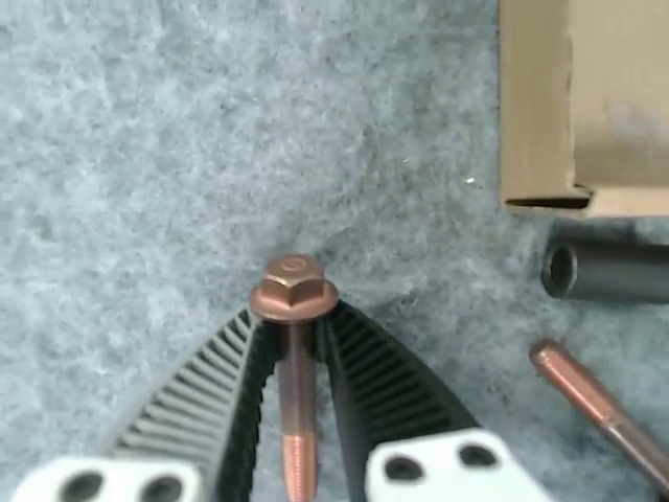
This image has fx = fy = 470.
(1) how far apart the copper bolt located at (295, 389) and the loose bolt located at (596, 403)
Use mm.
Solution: 87 millimetres
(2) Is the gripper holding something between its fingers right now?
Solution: Yes, it is.
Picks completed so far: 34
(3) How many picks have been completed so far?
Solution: So far, 34 picks have been completed.
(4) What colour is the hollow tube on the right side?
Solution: Dark grey
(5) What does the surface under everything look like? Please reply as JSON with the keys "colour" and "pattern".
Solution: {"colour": "grey", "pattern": "mottled"}
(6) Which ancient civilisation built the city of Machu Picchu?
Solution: Machu Picchu was built by the Inca.
